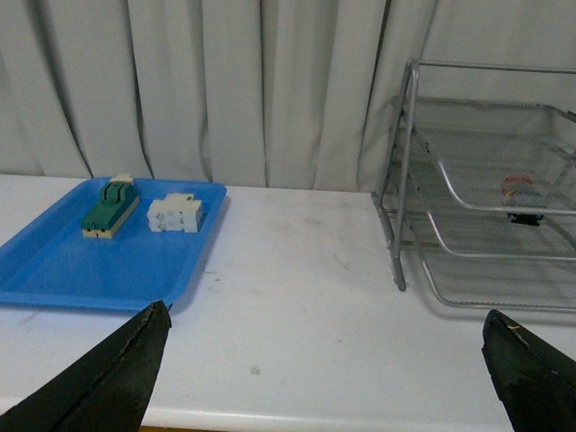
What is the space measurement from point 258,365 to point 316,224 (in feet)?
0.991

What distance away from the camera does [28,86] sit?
652mm

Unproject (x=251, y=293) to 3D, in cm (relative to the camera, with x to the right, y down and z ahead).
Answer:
(-4.7, 9.9, 49.5)

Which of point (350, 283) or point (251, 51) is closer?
point (350, 283)

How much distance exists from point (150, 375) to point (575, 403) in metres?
0.086

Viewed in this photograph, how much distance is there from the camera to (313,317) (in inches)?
18.23

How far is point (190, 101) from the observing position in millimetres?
657

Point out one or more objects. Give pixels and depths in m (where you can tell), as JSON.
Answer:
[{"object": "rack", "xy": [402, 180], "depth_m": 0.534}, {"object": "button", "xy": [519, 192]}]

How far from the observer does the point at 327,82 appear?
0.642 metres

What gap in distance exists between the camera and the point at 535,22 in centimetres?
58.6

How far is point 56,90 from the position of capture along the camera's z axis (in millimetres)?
671

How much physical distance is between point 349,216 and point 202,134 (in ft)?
0.979

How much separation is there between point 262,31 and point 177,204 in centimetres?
30.0

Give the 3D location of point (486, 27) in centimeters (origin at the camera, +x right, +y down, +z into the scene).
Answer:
(30.1, -28.5, 59.1)

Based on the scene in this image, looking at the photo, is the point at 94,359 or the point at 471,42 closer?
the point at 94,359

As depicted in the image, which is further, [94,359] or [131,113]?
[131,113]

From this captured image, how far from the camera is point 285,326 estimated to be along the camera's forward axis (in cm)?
44.9

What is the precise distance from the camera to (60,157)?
0.729 meters
